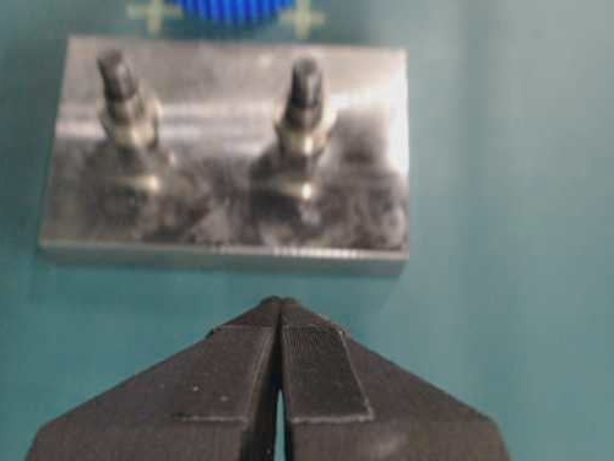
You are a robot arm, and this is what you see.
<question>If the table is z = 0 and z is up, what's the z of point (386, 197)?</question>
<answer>0.021m.</answer>
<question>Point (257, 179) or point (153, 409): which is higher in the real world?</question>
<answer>Point (153, 409).</answer>
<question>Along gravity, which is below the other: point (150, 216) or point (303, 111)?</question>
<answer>Point (150, 216).</answer>
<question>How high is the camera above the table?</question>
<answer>0.306m.</answer>
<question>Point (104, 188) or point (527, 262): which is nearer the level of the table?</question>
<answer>Point (527, 262).</answer>
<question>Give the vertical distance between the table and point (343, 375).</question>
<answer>0.219m.</answer>
